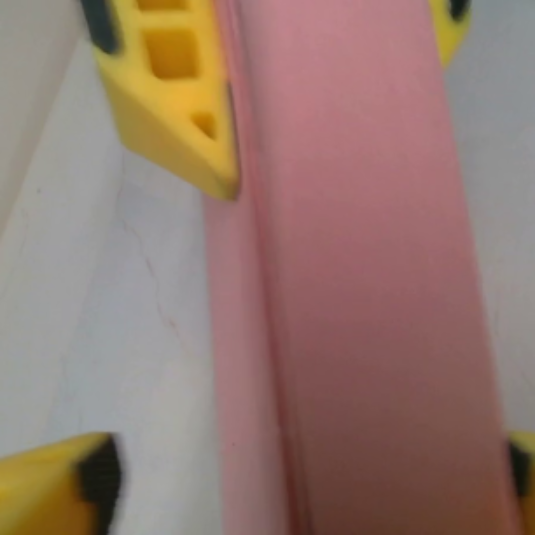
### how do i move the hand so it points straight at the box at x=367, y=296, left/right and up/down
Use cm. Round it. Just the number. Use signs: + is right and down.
(1, -3)

